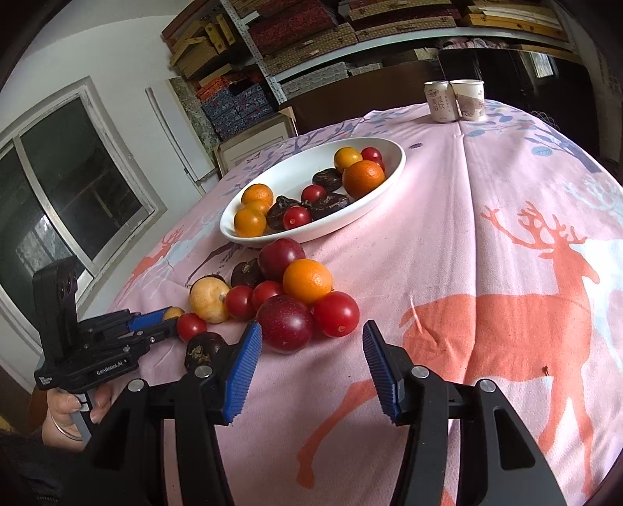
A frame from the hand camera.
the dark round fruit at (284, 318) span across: 0.04 metres
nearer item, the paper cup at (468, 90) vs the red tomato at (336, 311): The red tomato
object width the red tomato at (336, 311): 0.03 metres
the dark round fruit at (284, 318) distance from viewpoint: 0.14 metres
